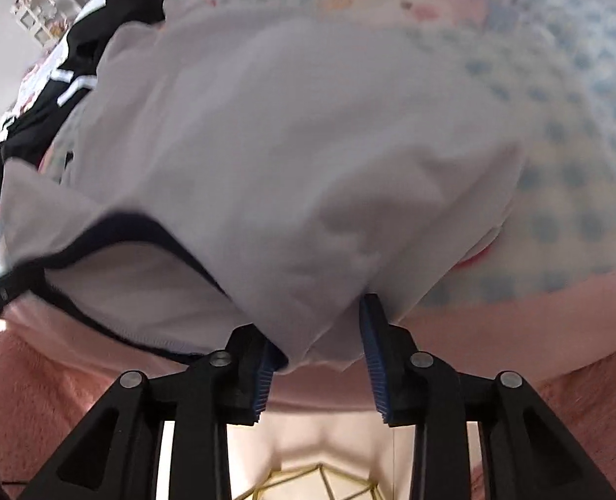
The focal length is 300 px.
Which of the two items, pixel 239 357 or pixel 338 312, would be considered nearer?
pixel 239 357

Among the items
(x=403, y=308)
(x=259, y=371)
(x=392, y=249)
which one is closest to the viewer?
(x=259, y=371)

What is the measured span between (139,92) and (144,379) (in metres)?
0.234

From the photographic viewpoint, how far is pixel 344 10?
0.735 feet

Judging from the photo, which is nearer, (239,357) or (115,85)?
(239,357)

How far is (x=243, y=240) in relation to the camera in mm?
94

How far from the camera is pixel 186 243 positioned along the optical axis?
10.0 centimetres

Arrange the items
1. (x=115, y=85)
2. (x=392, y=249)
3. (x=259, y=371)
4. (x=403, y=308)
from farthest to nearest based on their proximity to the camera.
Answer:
(x=115, y=85) > (x=403, y=308) > (x=392, y=249) > (x=259, y=371)

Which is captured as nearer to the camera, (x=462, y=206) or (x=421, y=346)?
(x=462, y=206)

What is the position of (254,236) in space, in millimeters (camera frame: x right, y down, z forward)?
(-17, -4, 94)

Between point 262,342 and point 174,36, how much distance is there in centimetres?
26.7

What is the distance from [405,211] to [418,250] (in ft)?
0.067

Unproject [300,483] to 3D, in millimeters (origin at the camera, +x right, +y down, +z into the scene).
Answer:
(-20, 461, 461)

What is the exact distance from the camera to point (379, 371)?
0.078m

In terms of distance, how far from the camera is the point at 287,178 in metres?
0.099

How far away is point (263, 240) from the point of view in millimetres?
93

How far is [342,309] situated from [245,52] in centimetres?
16.1

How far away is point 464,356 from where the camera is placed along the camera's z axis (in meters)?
0.118

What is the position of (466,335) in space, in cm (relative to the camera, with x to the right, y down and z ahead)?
(7.0, 4.0, 11.9)

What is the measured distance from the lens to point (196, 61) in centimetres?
18.5

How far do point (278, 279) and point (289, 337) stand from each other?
0.021 m

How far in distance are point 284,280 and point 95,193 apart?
19.2cm

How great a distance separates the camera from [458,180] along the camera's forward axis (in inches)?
3.64
